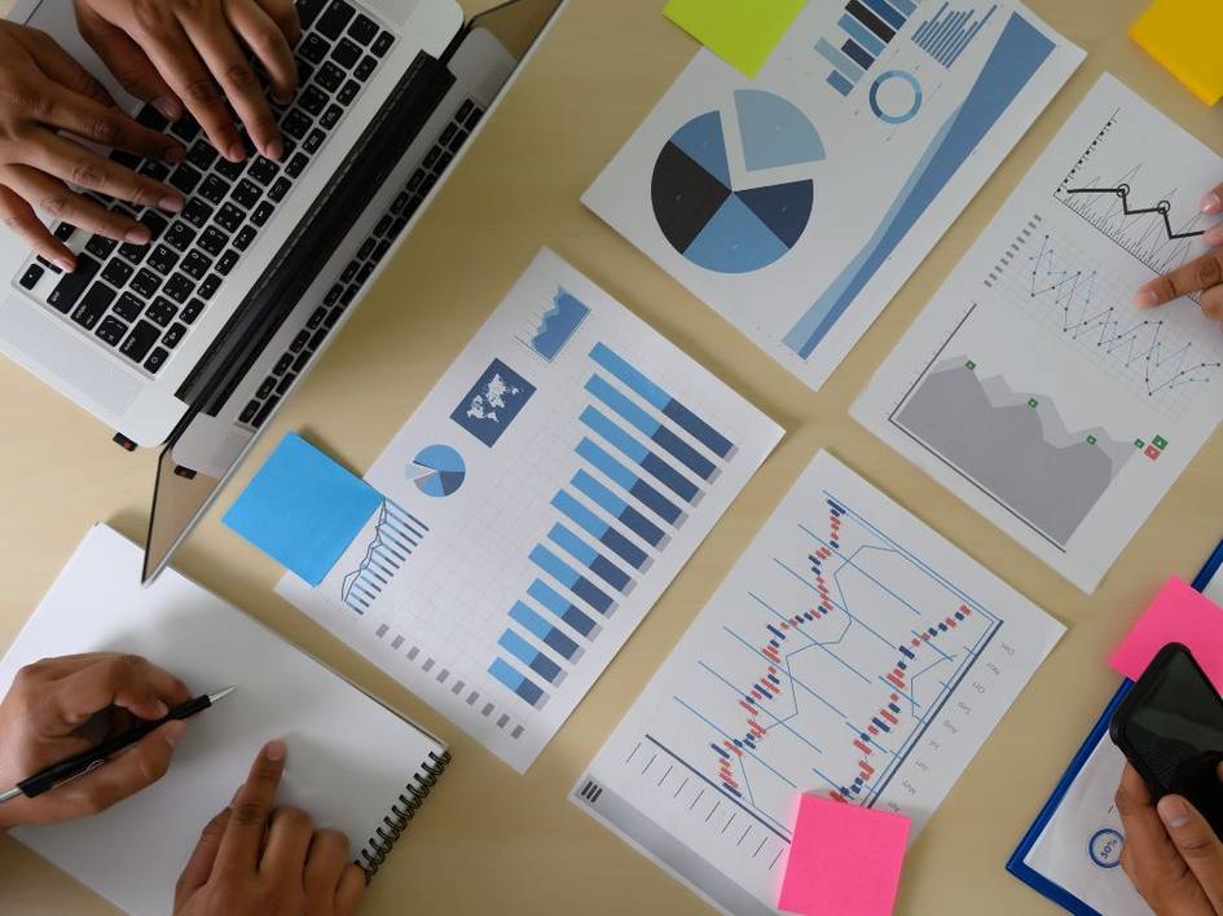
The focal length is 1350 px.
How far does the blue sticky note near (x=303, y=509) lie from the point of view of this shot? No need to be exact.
917mm
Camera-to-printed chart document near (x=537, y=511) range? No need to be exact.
916mm
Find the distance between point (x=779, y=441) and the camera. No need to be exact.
916mm
